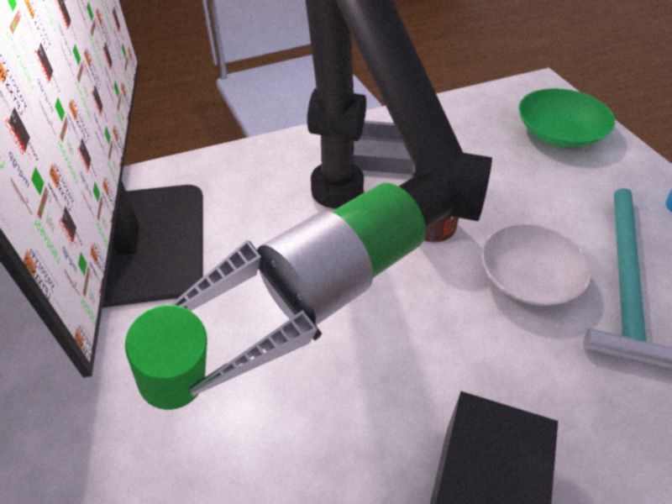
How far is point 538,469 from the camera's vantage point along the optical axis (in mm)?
474

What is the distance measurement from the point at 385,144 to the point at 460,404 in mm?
527

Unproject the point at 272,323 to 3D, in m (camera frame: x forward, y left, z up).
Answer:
(0.684, 0.080, -0.091)

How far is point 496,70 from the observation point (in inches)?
107.27

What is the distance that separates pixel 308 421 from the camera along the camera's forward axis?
598mm

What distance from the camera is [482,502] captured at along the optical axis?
45.6 centimetres

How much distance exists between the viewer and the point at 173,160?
0.902m

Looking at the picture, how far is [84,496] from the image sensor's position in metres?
0.545

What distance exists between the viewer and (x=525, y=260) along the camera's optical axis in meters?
0.749

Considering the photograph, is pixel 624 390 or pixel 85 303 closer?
pixel 85 303

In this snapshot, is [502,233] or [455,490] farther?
[502,233]

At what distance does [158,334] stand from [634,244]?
2.156ft

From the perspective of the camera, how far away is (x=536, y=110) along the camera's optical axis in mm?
975

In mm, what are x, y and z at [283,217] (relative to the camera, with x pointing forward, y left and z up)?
(811, 79, 51)

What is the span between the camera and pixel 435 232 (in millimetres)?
756

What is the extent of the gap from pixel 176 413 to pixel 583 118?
32.62 inches

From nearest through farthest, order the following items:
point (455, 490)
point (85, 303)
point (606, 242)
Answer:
point (455, 490), point (85, 303), point (606, 242)

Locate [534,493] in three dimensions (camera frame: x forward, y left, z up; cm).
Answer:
(46.1, -16.9, -20.6)

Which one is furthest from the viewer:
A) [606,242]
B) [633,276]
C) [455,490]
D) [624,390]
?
[606,242]

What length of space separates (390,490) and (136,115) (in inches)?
91.08

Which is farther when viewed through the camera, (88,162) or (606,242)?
(606,242)

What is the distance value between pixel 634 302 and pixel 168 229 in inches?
24.87

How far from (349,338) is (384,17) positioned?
36.8 cm
